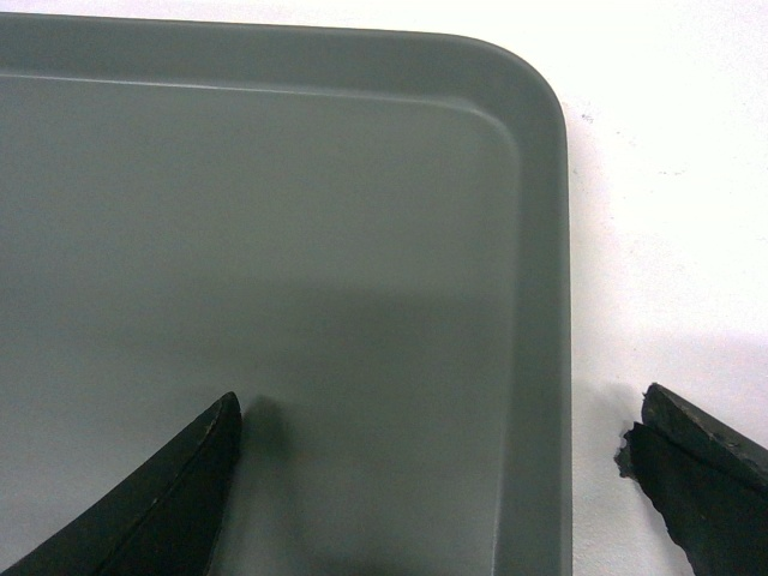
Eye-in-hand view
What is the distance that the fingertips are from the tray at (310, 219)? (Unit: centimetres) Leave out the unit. 5.7
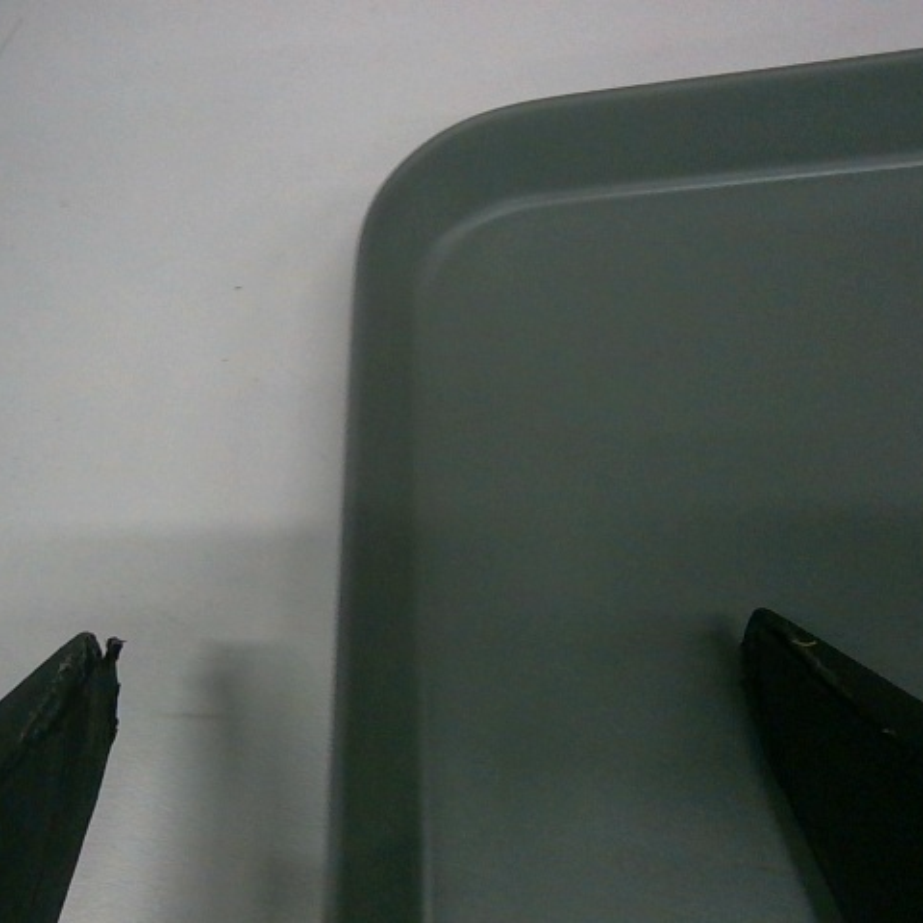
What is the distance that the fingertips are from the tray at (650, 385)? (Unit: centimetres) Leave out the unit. 5.9
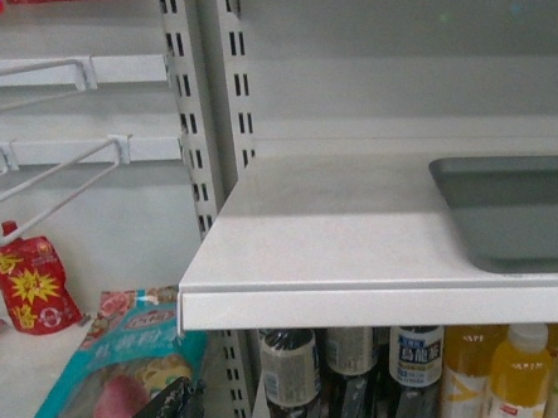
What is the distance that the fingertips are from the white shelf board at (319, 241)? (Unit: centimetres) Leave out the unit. 37.7
